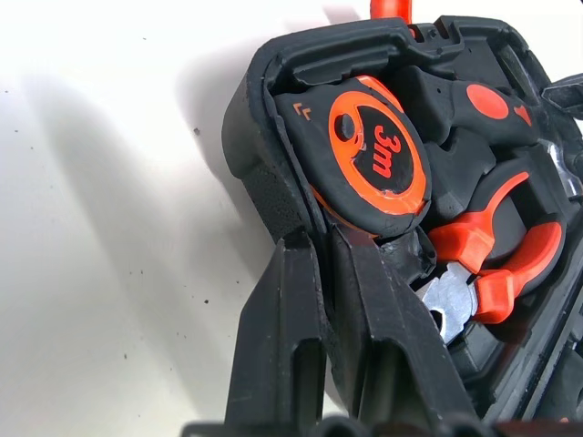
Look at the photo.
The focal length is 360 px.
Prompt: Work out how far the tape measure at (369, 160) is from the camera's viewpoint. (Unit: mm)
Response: Approximately 108mm

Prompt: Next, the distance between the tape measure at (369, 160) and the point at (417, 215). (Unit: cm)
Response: Approximately 2.6cm

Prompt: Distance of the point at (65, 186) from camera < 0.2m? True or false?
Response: True

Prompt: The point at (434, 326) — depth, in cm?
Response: Approximately 6.6cm

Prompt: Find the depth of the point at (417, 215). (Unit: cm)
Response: Approximately 11.7cm

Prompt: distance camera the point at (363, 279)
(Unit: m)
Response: Approximately 0.071m

